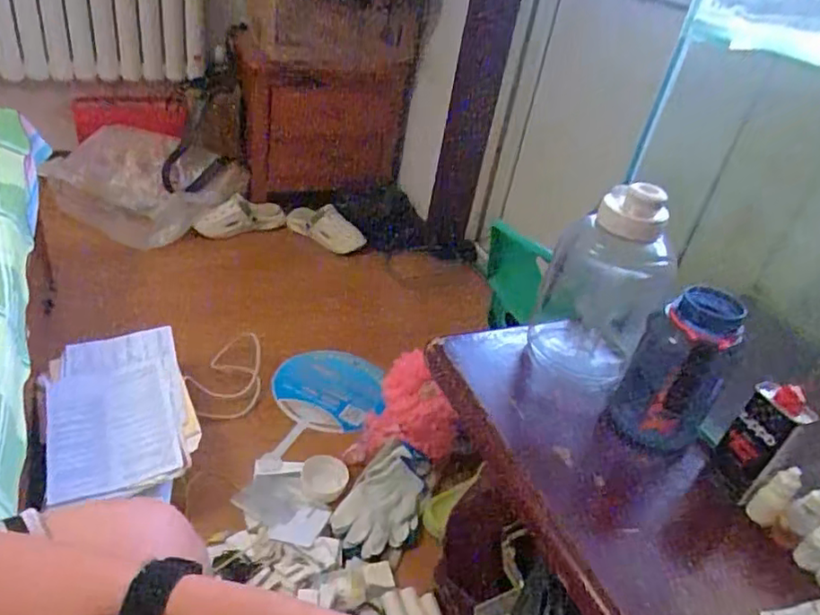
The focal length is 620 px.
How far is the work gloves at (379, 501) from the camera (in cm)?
114.6
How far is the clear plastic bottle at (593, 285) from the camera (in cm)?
73.3
